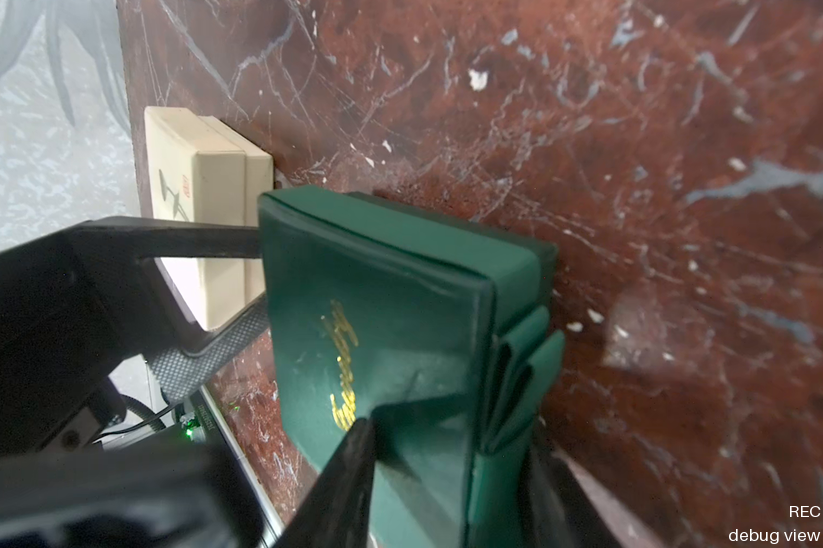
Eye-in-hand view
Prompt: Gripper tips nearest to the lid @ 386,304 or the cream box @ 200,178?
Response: The lid, it's closer.

